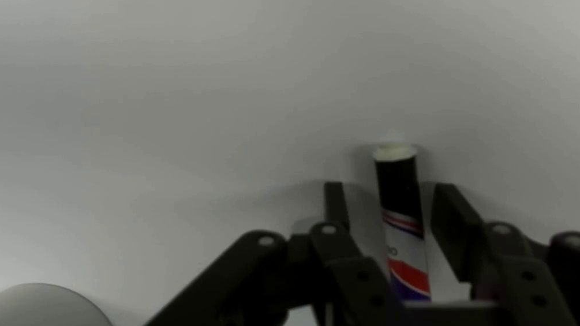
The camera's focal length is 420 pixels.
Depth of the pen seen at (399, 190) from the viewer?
15.7 cm
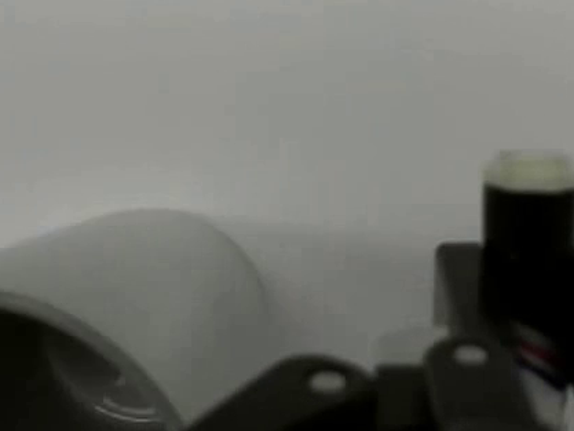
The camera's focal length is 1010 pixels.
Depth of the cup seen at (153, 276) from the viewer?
21.7 cm
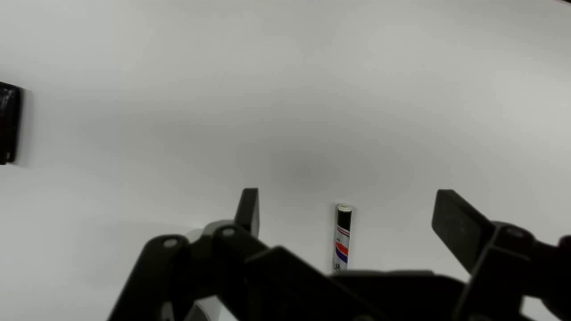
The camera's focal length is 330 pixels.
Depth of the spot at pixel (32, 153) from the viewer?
37.4 cm
